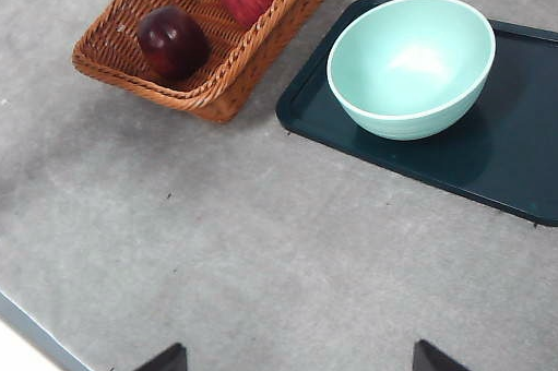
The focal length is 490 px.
As the crow flies, the teal bowl at [407, 67] to the dark tray at [534, 151] is 128 mm.
For the teal bowl versus the basket, closer to the camera is the teal bowl.
The teal bowl has a width of 121 mm.
